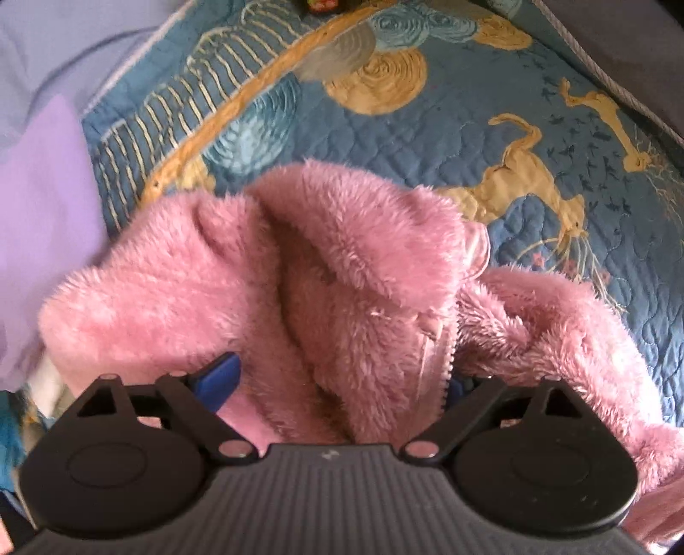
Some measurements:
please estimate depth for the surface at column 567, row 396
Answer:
72 millimetres
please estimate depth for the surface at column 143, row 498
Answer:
42 millimetres
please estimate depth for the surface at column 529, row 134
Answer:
201 millimetres
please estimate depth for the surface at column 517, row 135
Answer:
203 millimetres
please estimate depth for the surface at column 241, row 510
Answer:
45 millimetres
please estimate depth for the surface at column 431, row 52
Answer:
221 millimetres
